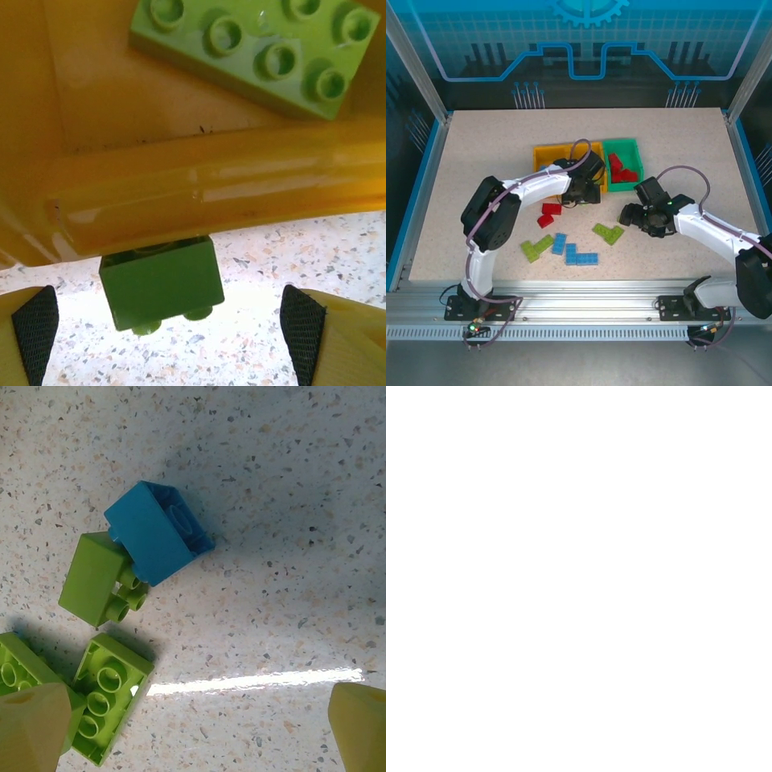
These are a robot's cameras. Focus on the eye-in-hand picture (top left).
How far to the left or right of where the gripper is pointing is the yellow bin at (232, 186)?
0.5 inches right.
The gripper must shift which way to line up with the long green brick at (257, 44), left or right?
Right.
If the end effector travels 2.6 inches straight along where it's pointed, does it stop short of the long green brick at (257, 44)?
No.
